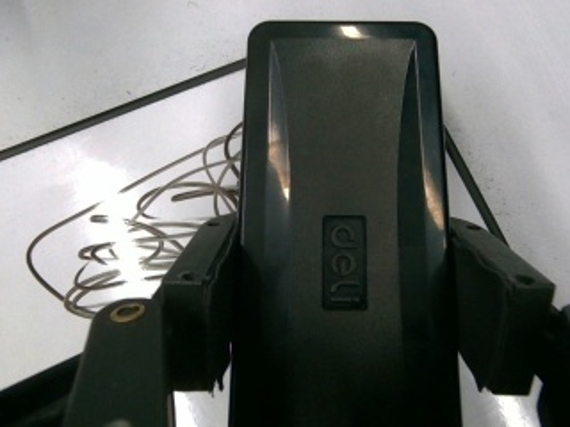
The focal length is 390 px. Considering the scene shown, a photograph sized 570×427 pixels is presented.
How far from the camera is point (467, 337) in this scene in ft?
0.232

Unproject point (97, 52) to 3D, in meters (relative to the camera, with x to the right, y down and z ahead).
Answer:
(-0.067, -0.057, 0.139)

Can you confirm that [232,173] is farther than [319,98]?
Yes

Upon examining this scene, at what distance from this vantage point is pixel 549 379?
0.194 feet

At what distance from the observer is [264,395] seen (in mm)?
74

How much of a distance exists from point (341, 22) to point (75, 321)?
0.361 ft

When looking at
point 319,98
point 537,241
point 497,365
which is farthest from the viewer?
point 537,241

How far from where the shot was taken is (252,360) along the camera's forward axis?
7.6cm

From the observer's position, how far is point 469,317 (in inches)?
2.78

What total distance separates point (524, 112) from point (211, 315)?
124mm

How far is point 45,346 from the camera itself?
0.115 m

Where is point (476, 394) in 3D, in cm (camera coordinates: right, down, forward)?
(5.2, 5.0, 10.4)

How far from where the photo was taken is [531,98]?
0.421 feet

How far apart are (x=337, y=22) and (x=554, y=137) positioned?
8.9 centimetres

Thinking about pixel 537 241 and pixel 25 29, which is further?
pixel 25 29

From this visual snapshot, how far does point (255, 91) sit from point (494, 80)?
0.303ft

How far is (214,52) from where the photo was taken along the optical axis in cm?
13.8

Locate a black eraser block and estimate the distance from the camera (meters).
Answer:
[341,232], 0.078 meters
